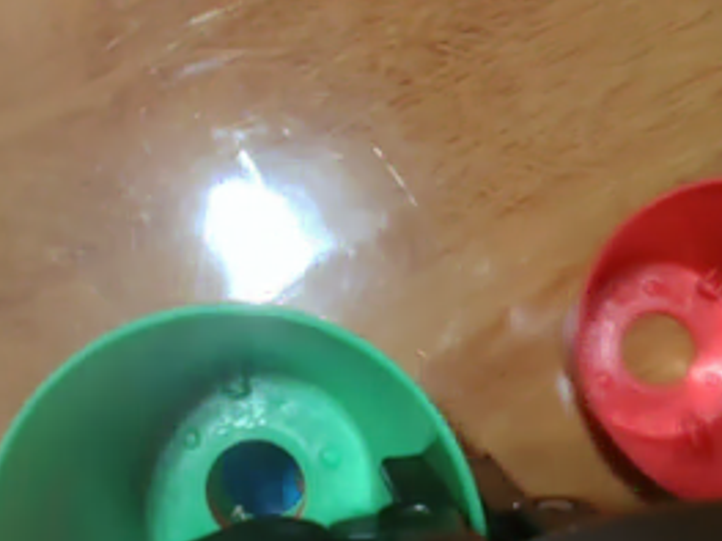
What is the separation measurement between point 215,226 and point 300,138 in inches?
1.54

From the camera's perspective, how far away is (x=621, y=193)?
0.392m

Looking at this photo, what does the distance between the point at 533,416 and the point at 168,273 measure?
121 mm

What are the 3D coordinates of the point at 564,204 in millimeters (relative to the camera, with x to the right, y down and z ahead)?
(62, -21, 391)

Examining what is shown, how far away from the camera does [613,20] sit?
0.396 m

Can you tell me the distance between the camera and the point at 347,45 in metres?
0.397

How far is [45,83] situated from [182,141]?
0.050 metres

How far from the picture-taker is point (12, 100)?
15.63 inches

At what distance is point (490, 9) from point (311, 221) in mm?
88

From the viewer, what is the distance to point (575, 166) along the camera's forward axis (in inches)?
15.45

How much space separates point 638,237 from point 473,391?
8.0 cm

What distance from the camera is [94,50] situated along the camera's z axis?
398 millimetres

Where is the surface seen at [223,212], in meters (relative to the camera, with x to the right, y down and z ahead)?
(-0.044, -0.018, 0.393)

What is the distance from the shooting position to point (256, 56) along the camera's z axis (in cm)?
39.7

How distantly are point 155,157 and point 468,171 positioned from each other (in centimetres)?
10.0

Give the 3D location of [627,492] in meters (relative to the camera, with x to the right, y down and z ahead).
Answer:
(0.078, 0.065, 0.383)

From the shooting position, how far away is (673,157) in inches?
15.44

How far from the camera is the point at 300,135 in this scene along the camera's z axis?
39.5cm
